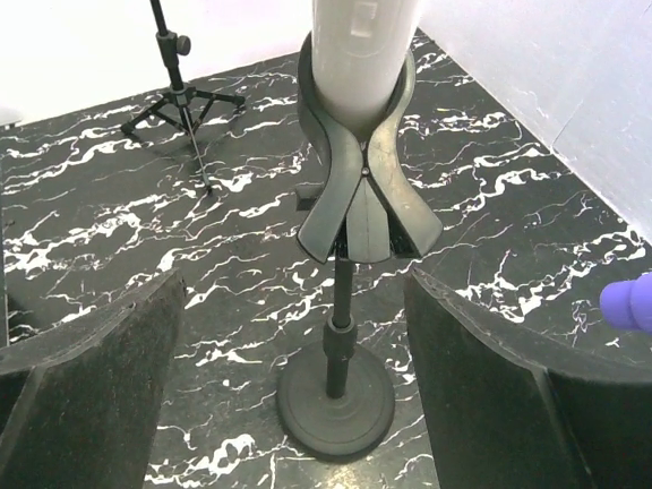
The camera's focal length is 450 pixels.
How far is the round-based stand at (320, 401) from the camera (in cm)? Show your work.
Physical span ≈ 11.1 cm
Opposite edges: (276, 397), (394, 408)
Apparent span = √((394 − 276)² + (408 − 397)²) = 119 px
Distance from the camera = focal length × physical span / apparent span = 450 × 11.1 / 119 = 42.0 cm
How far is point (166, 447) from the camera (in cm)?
39.6
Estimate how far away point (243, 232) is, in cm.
53.3
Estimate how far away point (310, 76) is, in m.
0.165
